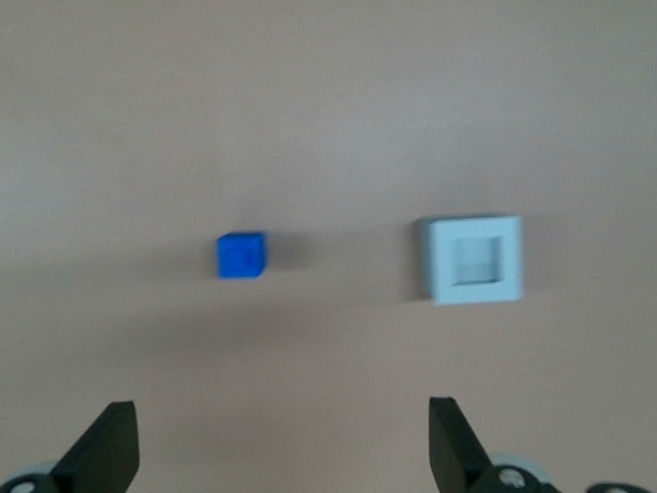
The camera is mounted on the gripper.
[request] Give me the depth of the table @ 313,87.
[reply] 58.6 centimeters, roughly.
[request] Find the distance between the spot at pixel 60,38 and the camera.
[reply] 58.0 centimeters.
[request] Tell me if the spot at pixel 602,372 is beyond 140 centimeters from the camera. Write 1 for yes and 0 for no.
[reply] 0
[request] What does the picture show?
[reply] A small blue cube and a light blue square block with a recessed center sit on a plain greyish surface, with two dark gripper fingers at the bottom edge.
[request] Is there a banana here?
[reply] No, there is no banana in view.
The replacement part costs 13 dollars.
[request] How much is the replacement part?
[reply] 13 dollars
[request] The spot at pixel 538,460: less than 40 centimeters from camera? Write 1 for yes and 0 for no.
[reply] 0
